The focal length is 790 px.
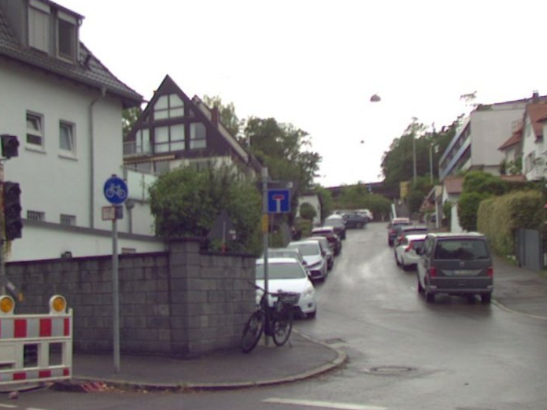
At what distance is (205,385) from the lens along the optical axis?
10.2 m

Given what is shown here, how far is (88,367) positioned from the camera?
11913mm

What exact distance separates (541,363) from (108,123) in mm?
17984

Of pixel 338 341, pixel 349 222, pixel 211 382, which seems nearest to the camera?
pixel 211 382

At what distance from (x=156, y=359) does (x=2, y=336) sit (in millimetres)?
3314

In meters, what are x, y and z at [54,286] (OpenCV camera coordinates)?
(-4.07, 1.47, 14.19)

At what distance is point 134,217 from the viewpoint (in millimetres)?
27078

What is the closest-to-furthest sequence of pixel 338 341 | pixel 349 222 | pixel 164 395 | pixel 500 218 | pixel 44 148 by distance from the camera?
1. pixel 164 395
2. pixel 338 341
3. pixel 44 148
4. pixel 500 218
5. pixel 349 222

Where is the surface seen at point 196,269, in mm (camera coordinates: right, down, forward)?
(-1286, 1035, 12848)

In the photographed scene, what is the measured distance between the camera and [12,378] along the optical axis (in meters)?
10.0

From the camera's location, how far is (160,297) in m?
12.9

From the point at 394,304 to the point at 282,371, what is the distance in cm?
1219

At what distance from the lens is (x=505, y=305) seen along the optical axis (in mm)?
22185

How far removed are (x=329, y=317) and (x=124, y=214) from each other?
9.49m

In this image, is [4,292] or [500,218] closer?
[4,292]

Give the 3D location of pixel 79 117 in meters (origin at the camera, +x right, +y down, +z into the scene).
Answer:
(-6.23, -2.70, 24.81)

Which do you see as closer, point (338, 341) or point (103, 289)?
point (103, 289)

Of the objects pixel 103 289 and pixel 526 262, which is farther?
pixel 526 262

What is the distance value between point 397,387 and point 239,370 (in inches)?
93.8

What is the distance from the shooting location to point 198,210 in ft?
73.1

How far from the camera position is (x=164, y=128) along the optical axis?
66456 millimetres

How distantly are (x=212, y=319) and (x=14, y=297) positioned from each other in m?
4.27

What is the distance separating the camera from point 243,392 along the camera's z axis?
983 centimetres
